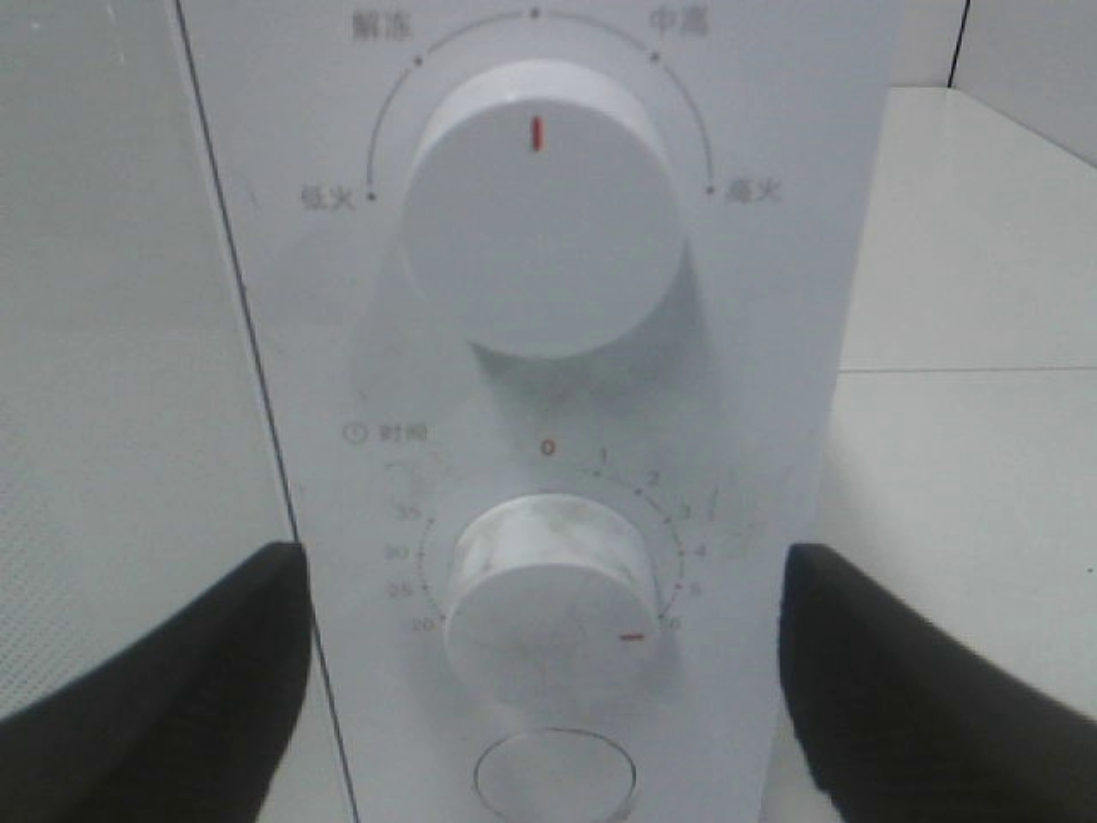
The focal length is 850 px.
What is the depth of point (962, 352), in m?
0.466
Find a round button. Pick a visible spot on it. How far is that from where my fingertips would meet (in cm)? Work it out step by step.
Where the fingertips would meet: pixel (550, 599), depth ~ 12.0 cm
Round button: pixel (554, 779), depth ~ 20.0 cm
Forward = object depth - fingertip depth = 20.0 - 12.0 = 8.0 cm
Right of the fingertips ~ 0.1 cm
Down from the fingertips ~ 6.2 cm
Distance = sqrt(forward**2 + right**2 + down**2) = sqrt(8.0**2 + 0.1**2 + 6.2**2) = 10.1 cm
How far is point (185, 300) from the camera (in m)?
0.141
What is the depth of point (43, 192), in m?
0.133
